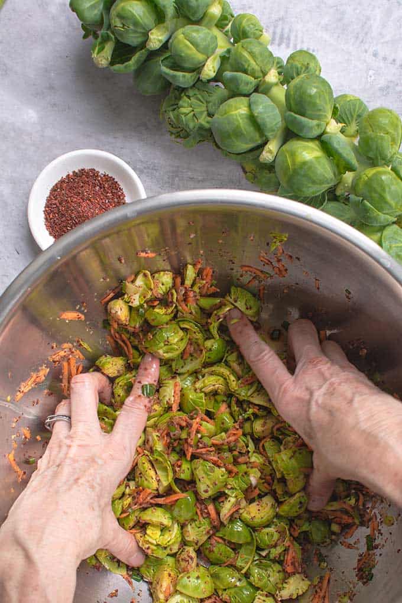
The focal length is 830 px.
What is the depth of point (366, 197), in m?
0.531
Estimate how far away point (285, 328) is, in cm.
59.6
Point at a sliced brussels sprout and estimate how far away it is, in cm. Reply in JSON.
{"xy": [166, 341], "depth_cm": 56.2}
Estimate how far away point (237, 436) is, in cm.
56.9
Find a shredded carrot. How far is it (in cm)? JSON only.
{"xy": [168, 499], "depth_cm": 55.7}
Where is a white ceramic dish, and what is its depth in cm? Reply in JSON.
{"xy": [68, 167], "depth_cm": 61.8}
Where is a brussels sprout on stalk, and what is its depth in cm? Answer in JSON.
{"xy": [308, 104], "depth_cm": 52.8}
